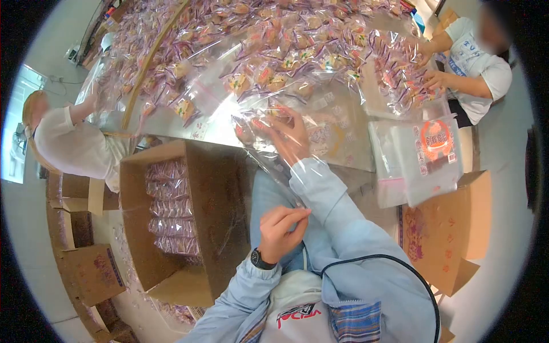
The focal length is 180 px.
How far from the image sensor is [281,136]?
0.399 m

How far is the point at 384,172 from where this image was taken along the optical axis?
1.293 feet

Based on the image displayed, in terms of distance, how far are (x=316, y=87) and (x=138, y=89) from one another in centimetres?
51.4

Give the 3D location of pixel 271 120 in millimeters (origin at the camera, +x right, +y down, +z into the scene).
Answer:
(0, -117, 408)

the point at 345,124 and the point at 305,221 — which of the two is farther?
the point at 345,124

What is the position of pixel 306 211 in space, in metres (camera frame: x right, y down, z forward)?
(0.062, 0.072, 0.299)

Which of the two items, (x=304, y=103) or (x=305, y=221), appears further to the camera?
(x=304, y=103)

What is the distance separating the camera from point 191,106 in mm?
456

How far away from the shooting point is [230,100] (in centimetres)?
48.0

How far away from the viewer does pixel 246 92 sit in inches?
18.78

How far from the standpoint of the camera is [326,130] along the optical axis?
44.8cm

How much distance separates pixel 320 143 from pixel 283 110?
0.130 m

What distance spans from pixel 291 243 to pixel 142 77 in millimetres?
563

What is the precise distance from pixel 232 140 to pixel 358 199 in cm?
91.6

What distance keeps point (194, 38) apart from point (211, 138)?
38.4 centimetres

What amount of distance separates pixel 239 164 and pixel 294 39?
2.653 feet

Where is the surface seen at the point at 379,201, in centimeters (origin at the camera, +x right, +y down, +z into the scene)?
(29.0, 8.5, 40.0)

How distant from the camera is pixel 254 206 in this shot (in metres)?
0.553

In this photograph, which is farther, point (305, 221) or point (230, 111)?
point (230, 111)

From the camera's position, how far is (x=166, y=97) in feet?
1.532

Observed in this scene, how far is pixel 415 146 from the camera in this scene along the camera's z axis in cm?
39.2
